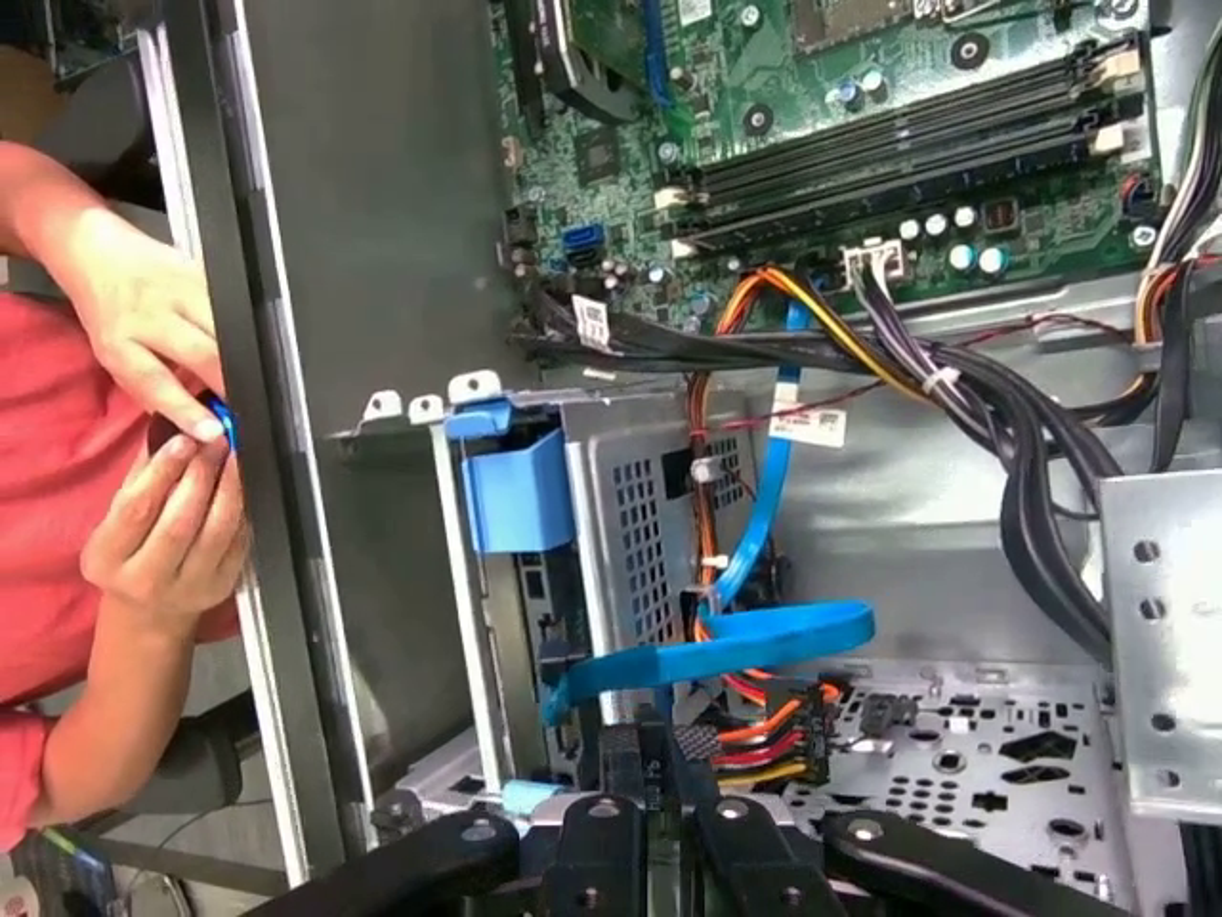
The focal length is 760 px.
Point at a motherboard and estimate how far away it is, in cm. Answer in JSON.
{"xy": [961, 144], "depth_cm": 25.6}
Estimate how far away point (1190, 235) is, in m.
0.23
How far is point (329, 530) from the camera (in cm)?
22.3
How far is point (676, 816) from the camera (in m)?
0.12
